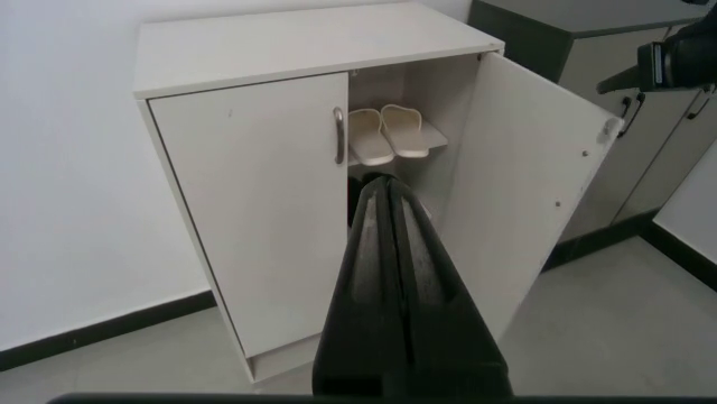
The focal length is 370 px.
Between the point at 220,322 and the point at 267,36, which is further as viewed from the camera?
the point at 220,322

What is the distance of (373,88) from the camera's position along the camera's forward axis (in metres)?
0.80

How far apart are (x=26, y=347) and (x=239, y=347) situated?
22.13 inches

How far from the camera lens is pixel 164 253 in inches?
33.77

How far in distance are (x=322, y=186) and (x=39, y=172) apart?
1.694 ft

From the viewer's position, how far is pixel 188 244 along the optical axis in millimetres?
863

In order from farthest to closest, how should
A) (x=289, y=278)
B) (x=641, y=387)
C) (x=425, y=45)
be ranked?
1. (x=641, y=387)
2. (x=289, y=278)
3. (x=425, y=45)

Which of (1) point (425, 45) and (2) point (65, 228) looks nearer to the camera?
(1) point (425, 45)

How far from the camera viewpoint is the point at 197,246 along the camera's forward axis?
1.701 feet

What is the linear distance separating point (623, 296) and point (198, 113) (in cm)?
127.9

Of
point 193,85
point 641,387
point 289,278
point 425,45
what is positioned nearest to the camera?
point 193,85

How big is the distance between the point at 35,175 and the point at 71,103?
15.8cm

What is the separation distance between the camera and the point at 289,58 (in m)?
0.46

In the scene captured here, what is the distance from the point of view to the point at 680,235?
1.24m

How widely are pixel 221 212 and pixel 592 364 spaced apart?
1.03 metres

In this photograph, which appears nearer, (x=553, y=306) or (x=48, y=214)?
(x=48, y=214)

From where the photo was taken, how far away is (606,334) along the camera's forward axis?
3.403 ft

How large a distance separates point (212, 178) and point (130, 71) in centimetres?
29.2

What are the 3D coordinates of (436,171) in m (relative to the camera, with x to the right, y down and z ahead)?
(0.168, -0.072, 0.782)

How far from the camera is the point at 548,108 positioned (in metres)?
0.49

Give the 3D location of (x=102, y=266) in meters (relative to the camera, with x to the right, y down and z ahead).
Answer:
(-0.568, 0.137, 0.814)

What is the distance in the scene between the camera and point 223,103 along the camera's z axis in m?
0.42

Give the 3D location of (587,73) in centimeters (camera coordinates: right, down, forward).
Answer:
(40.3, -22.9, 63.9)
